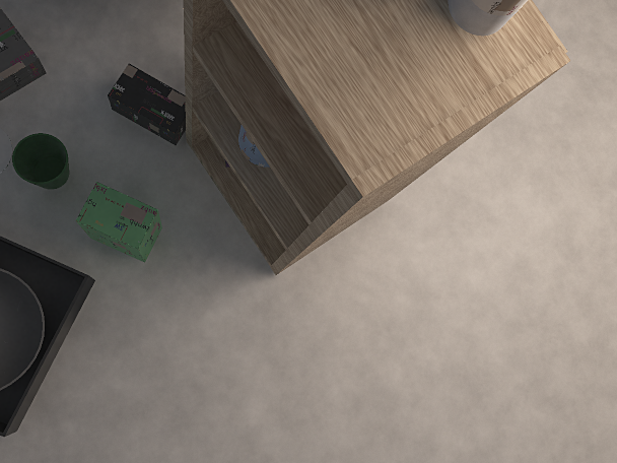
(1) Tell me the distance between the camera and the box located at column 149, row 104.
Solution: Around 1.147 m
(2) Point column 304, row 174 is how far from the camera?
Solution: Around 0.801 m
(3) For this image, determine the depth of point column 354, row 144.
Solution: Around 0.601 m
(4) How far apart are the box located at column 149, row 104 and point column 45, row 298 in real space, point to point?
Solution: Around 0.358 m
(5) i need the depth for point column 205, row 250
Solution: Around 1.191 m
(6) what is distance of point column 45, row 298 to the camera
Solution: Around 1.133 m
